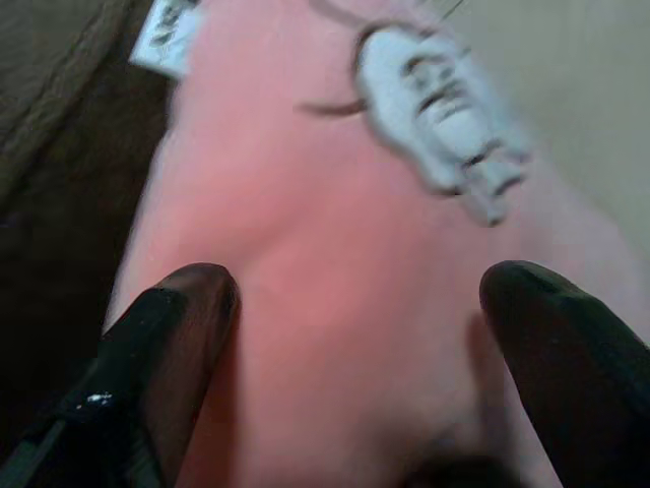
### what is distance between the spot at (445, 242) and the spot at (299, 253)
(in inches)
1.6

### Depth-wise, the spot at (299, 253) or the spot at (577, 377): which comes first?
spot at (577, 377)

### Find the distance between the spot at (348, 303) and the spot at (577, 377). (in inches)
2.0

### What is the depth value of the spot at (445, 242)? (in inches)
4.6

